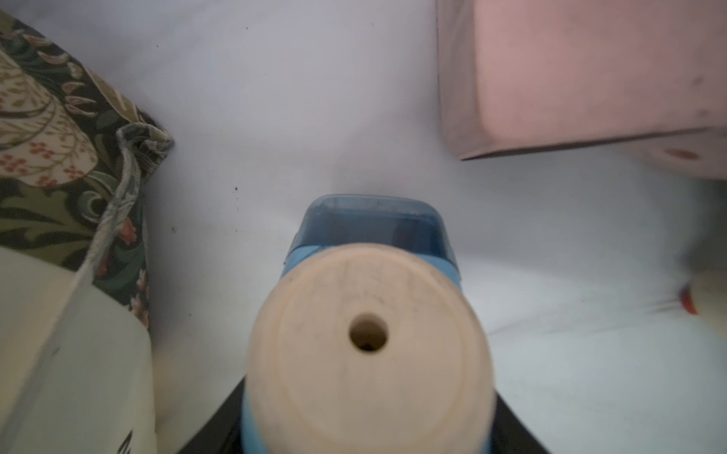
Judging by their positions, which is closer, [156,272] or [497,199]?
[497,199]

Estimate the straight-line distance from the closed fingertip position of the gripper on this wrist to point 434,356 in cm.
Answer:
4.4

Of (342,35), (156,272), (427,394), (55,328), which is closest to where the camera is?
(427,394)

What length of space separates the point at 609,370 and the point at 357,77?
6.74 inches

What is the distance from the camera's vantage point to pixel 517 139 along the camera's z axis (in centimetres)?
5.9

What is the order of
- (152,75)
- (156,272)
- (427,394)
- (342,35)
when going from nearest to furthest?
(427,394) → (342,35) → (152,75) → (156,272)

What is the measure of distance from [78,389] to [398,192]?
0.15 meters

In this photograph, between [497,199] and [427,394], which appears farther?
[497,199]

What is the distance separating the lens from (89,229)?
0.10 meters

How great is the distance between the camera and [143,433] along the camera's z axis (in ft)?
0.46

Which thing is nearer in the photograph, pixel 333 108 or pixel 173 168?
pixel 333 108

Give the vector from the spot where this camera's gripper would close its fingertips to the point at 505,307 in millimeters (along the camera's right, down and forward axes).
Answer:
(71, -10, 26)

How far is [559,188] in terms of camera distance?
4.26 inches

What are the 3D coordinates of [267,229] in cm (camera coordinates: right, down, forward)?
(-4.7, 0.6, 13.7)

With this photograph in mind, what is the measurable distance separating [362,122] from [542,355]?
135 mm

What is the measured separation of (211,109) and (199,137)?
0.051 feet

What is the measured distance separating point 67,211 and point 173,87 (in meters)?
0.07

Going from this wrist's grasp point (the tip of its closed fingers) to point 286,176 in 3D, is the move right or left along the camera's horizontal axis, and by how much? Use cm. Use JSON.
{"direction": "left", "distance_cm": 3.6}

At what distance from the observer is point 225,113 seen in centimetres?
13.0

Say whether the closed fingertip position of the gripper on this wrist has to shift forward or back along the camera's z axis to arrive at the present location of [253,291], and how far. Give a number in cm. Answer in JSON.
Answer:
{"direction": "forward", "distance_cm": 5.0}

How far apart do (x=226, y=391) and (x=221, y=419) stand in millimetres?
117

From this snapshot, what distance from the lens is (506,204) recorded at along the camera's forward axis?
113mm

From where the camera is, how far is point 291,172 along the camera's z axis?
0.421 feet

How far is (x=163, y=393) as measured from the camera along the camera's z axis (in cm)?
17.3

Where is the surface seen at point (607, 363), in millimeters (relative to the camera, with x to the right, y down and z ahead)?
(117, 63, 117)

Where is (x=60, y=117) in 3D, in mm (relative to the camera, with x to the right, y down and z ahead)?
(-120, -38, 103)

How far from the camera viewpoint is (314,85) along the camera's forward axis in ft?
0.39
